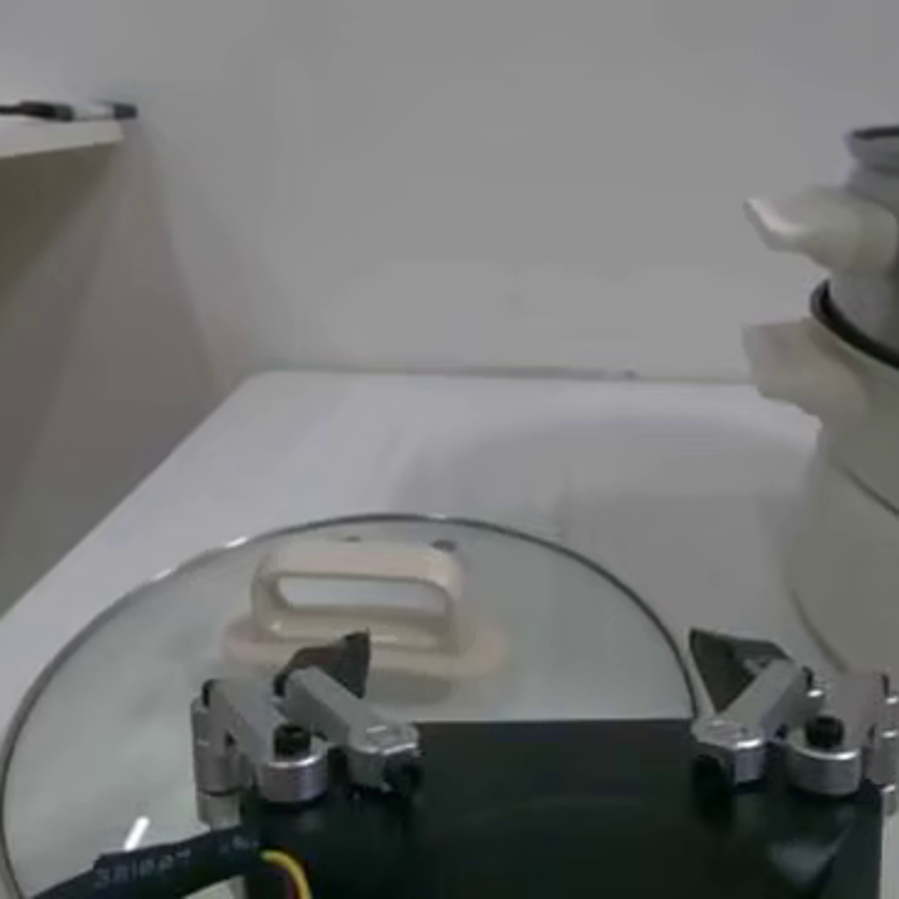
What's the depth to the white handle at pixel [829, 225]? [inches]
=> Depth: 11.6 inches.
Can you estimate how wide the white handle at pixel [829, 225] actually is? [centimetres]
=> Approximately 4.8 centimetres.
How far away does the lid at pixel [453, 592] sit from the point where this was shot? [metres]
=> The camera is 0.312 metres from the lid at pixel [453, 592].
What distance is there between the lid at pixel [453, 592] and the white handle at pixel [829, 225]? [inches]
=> Roughly 7.7 inches.
